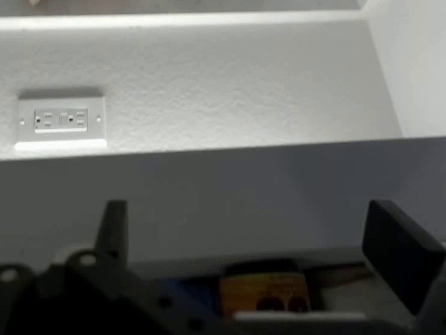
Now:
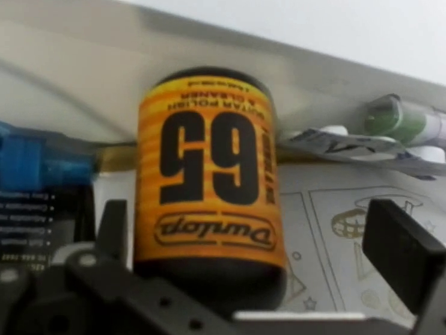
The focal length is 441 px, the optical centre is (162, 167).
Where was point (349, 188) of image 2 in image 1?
hidden
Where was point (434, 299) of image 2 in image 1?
on the gripper
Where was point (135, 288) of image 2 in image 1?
on the gripper
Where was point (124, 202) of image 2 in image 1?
on the gripper
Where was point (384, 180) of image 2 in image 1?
out of view
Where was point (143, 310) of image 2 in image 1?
on the gripper
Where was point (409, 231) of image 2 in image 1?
on the gripper
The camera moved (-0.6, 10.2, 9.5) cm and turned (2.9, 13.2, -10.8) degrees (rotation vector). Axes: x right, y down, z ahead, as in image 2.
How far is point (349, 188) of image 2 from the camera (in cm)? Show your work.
Same point in image 1: hidden, so can't triangulate
Depth by eye ≈ 19.6 cm
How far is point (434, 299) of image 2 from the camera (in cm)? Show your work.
Same point in image 1: it moves with the camera, so can't triangulate
Depth by eye ≈ 9.2 cm
